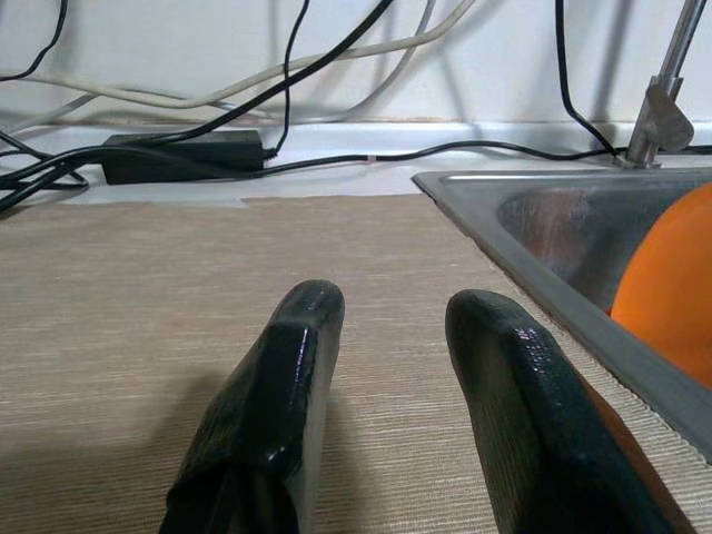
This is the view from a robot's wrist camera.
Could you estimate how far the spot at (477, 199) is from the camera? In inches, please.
15 in

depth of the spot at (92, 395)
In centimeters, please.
16 cm

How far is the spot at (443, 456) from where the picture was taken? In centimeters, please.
14 cm

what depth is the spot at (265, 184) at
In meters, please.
0.40 m

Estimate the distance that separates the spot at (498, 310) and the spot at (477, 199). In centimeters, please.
31 cm

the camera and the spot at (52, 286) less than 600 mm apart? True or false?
True

